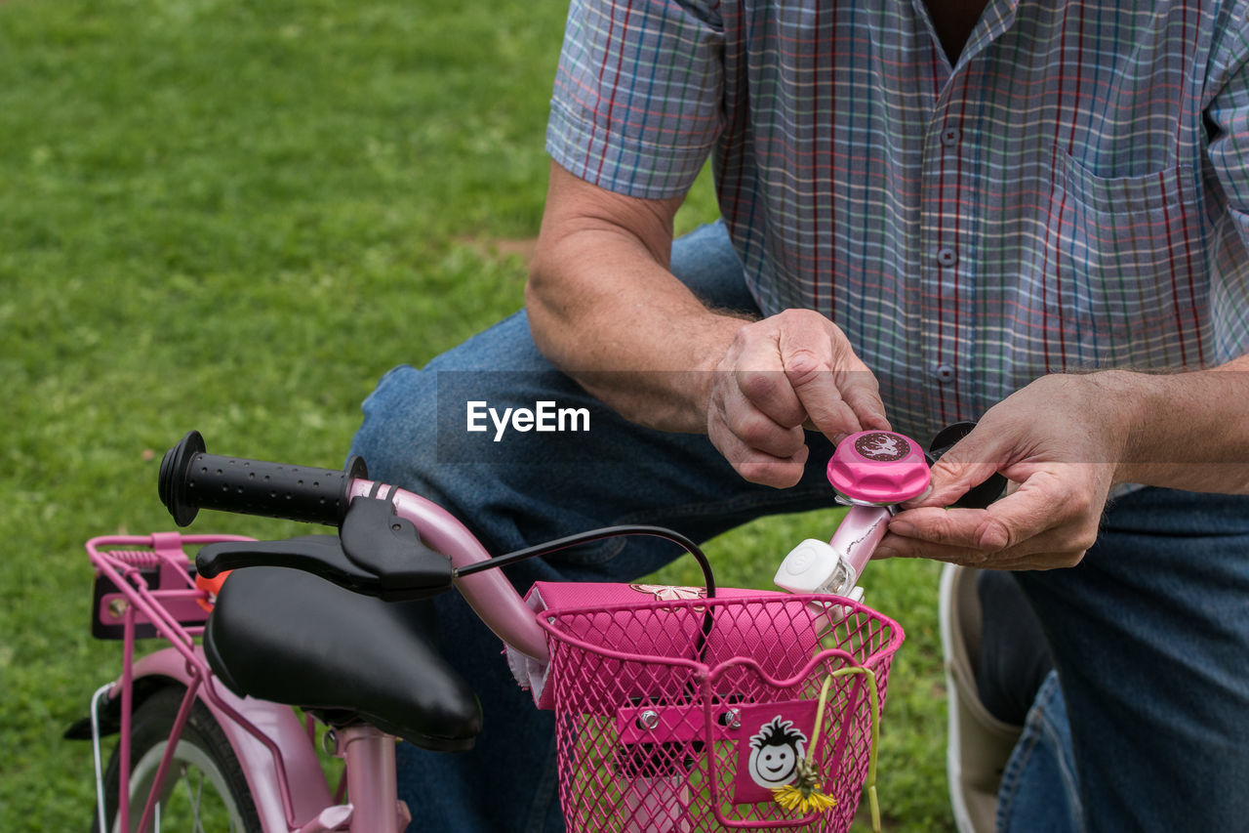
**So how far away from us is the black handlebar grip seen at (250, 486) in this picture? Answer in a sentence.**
In this image, the depth of the black handlebar grip seen at (250, 486) is roughly 3.2 ft.

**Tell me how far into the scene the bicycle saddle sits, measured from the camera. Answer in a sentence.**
The depth of the bicycle saddle is 3.6 ft.

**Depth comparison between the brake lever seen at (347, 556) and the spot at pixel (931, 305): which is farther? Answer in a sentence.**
Between the brake lever seen at (347, 556) and the spot at pixel (931, 305), the greater distance from the camera belongs to the spot at pixel (931, 305).

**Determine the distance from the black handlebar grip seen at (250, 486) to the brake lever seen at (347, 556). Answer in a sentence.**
The actual distance between the black handlebar grip seen at (250, 486) and the brake lever seen at (347, 556) is close to 0.2 ft.

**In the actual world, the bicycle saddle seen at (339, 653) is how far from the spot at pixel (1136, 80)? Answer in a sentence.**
In the real scene, the bicycle saddle seen at (339, 653) and the spot at pixel (1136, 80) are separated by 2.0 ft, point to point.

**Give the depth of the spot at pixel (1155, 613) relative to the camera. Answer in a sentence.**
Along the camera's viewing axis, the spot at pixel (1155, 613) is 4.4 ft out.

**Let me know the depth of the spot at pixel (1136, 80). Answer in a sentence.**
The camera sees the spot at pixel (1136, 80) at a depth of 4.1 ft.

